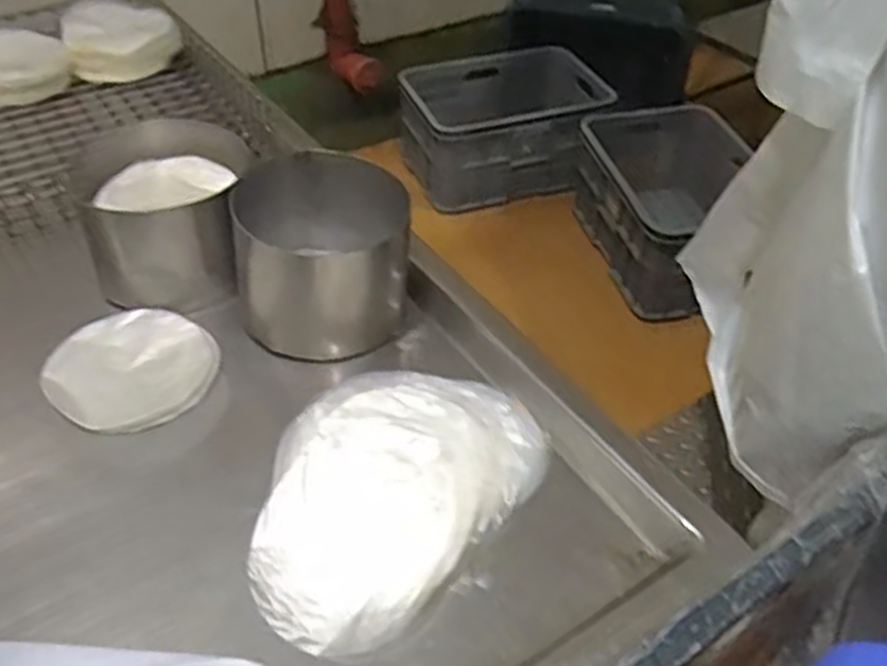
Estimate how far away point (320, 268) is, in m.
0.621
